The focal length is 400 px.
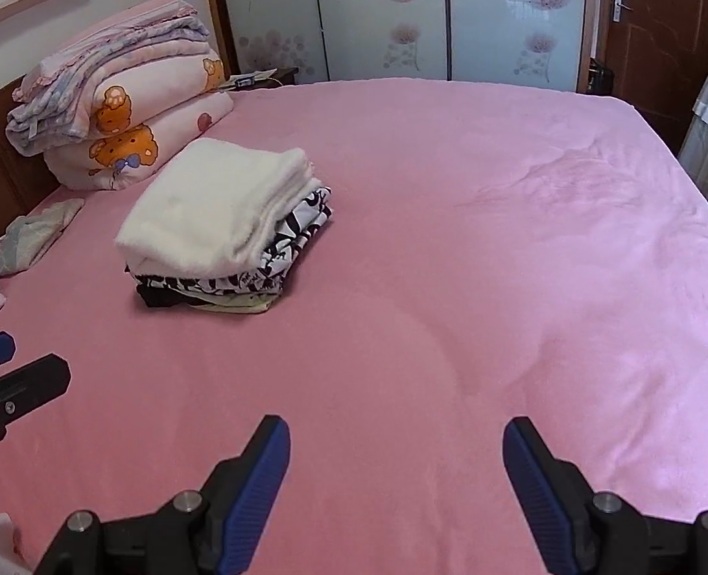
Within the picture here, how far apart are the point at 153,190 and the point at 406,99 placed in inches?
34.23

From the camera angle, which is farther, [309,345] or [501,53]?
[501,53]

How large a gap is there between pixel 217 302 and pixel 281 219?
6.04 inches

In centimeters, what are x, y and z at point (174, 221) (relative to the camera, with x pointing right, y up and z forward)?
(-27.6, 10.4, 55.7)

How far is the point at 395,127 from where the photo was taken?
979 millimetres

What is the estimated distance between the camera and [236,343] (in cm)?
49.8

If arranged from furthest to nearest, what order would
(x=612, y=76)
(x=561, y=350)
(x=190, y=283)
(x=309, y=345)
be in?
(x=612, y=76) > (x=190, y=283) > (x=309, y=345) > (x=561, y=350)

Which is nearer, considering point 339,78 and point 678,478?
point 678,478

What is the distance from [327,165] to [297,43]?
5.261 feet

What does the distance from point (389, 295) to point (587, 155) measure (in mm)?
625

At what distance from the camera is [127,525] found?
0.223 feet

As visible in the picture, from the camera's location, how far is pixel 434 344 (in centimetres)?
44.3

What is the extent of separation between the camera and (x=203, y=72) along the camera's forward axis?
118.6cm

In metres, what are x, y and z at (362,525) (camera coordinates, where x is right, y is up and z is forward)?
(0.003, -0.210, 0.307)

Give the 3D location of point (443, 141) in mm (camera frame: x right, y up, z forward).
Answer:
(204, 347, 875)

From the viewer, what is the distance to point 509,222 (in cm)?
60.3

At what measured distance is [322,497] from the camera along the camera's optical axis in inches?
13.04

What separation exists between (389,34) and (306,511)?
2142 millimetres

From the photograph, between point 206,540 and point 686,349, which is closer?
point 206,540

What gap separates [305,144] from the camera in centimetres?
97.5

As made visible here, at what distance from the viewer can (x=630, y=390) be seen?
0.343 metres

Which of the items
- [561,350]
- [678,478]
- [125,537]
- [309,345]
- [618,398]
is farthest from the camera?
[309,345]

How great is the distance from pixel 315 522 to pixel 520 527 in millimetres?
186
